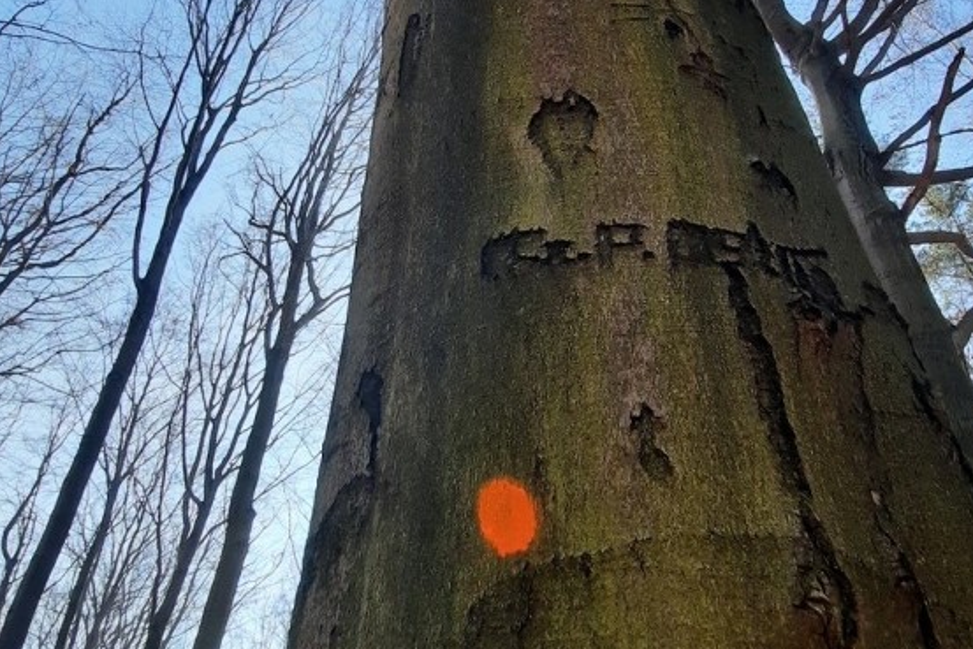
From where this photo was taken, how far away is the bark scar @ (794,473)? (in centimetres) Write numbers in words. One hundred twenty-six centimetres
